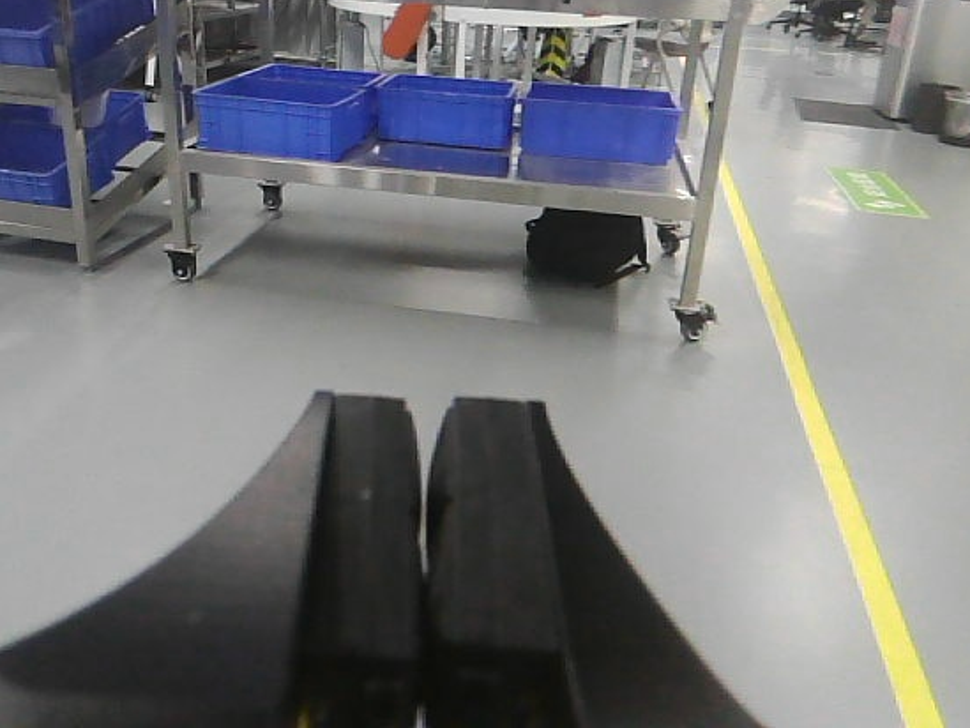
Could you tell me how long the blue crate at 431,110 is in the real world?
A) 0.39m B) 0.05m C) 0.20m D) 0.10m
A
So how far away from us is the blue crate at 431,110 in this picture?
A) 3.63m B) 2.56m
B
